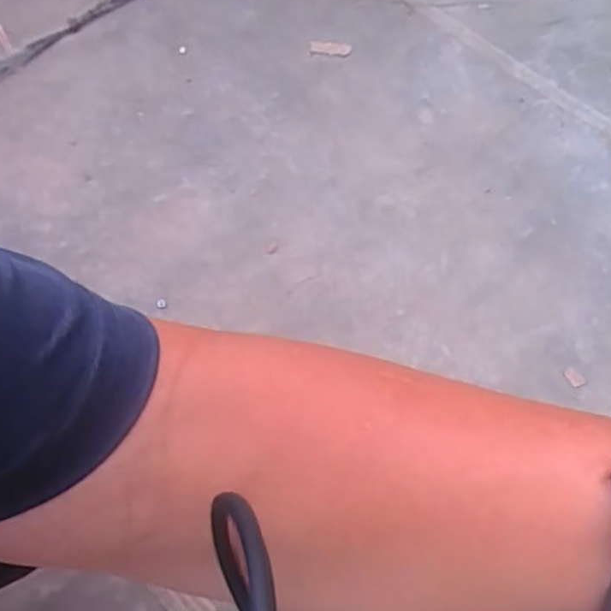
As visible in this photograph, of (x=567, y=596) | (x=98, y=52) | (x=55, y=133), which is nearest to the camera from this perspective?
(x=567, y=596)

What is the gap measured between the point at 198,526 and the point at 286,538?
0.03 m

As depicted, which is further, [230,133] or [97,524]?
[230,133]

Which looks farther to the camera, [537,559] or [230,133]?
[230,133]

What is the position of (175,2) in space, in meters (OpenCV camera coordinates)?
(-0.186, -0.443, 1.047)

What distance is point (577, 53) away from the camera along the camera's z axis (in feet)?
3.25

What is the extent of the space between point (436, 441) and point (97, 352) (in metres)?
0.11

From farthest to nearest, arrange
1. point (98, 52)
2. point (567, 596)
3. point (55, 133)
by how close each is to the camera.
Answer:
point (98, 52), point (55, 133), point (567, 596)

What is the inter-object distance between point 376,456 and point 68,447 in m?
0.09

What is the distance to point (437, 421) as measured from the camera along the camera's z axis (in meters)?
0.20

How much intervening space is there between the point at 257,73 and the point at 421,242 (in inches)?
14.36

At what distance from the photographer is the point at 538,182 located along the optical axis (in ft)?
2.85

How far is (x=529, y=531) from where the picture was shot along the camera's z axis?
188mm

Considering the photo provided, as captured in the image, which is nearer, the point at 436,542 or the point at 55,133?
the point at 436,542

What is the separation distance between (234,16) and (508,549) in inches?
38.55

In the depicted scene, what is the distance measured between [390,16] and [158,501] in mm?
980

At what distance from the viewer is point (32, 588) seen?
0.62 metres

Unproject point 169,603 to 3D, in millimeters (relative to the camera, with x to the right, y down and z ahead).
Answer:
(-132, 292, 613)

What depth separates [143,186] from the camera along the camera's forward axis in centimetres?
89.0

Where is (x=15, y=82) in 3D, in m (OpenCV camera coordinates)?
(-0.397, -0.302, 0.989)

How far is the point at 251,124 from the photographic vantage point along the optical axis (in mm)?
933

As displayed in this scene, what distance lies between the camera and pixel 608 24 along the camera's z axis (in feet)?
3.31

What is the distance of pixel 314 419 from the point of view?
20.2 cm
